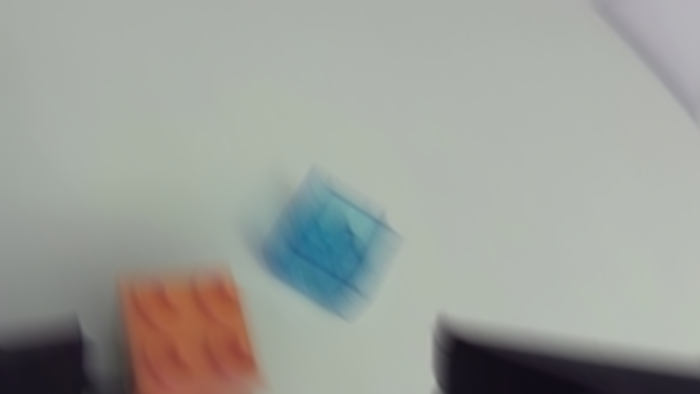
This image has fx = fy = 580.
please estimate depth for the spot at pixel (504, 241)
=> 258 mm
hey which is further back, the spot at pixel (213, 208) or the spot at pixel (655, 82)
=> the spot at pixel (655, 82)
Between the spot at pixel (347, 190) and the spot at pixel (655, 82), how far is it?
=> 350 mm
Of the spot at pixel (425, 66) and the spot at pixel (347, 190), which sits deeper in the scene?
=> the spot at pixel (425, 66)
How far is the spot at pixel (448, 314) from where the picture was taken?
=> 223 mm
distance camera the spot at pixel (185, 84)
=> 236 mm
